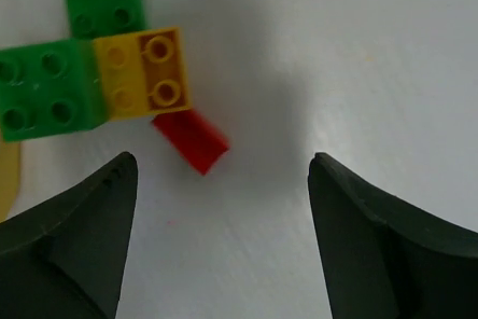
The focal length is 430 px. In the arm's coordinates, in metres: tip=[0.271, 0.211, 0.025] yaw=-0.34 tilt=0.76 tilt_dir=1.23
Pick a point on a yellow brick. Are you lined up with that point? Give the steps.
Yellow brick: pixel (142, 73)
Going straight down, the gripper lands at: (223, 148)
Error right in the image ≈ -0.029 m
Error up in the image ≈ 0.032 m
Image right, in the arm's axes = (cos(yaw), sin(yaw)) = (cos(-0.34), sin(-0.34)) = (0.943, -0.333)
Image up, in the arm's axes = (-sin(yaw), cos(yaw)) = (0.333, 0.943)
Move = error right × image right + error up × image up = -0.029 × (0.943, -0.333) + 0.032 × (0.333, 0.943) = (-0.017, 0.040) m
New position = tip + move = (0.271, 0.211) + (-0.017, 0.040) = (0.254, 0.251) m
Length of the move = √((-0.017)² + 0.040²) = 0.043 m
Lined up (within 0.02 m)? 0.043 ≥ 0.02, so no
